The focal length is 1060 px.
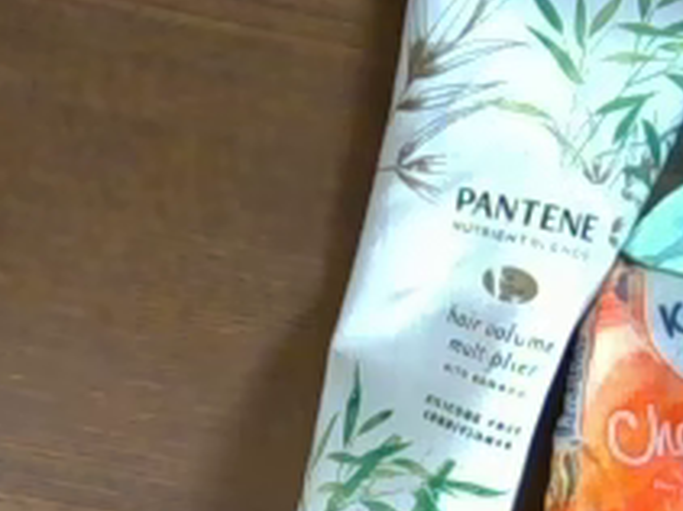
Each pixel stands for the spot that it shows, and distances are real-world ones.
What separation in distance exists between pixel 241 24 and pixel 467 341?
96 mm

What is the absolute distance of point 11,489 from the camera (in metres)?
0.29

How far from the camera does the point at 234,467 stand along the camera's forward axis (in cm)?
29.1

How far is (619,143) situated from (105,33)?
125mm

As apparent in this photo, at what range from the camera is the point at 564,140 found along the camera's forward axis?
0.810ft

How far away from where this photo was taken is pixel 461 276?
0.25m

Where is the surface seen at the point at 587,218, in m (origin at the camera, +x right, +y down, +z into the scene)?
(0.053, -0.008, 0.247)

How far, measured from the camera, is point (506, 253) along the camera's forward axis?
247mm

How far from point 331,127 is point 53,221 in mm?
77

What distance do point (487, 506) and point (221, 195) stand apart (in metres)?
0.10

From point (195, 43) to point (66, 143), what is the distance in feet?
0.14

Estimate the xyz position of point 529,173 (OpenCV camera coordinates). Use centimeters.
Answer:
(4.0, -1.8, 24.7)

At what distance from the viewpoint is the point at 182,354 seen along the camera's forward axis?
0.930 ft

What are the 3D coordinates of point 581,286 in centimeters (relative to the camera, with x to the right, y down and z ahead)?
(5.2, 0.7, 25.0)

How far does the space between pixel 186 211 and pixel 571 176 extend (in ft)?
0.31

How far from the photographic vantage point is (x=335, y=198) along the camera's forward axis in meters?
0.28

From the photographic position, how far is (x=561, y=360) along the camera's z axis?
0.895 ft

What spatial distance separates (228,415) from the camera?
28.8 cm
